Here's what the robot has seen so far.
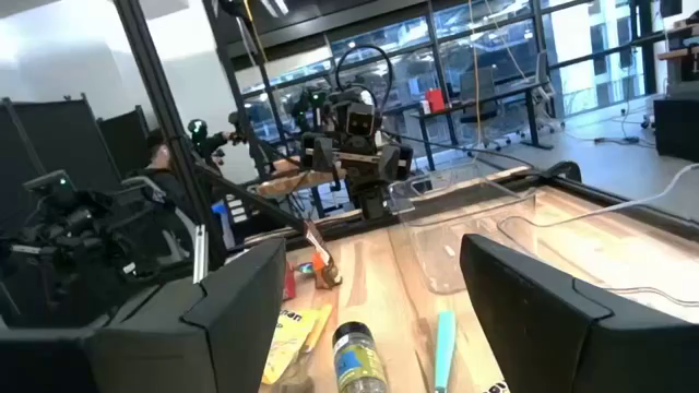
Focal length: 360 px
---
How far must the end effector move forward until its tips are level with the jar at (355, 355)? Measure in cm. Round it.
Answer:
16 centimeters
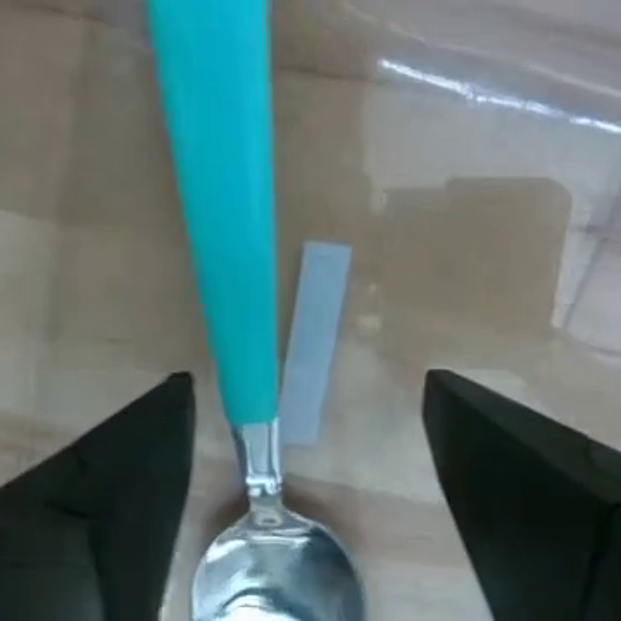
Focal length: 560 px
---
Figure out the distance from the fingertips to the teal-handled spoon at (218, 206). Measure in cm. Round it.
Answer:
4 centimeters
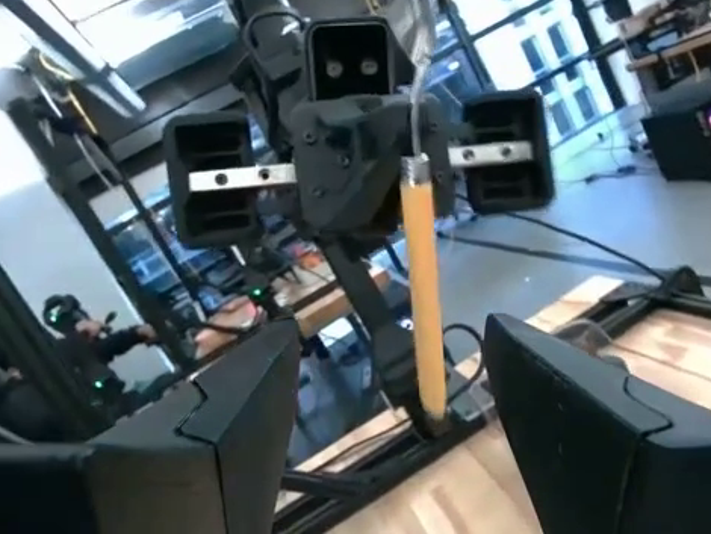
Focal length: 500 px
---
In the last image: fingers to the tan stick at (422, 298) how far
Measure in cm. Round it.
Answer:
7 centimeters
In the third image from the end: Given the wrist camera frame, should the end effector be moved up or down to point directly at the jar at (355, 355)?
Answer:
Down
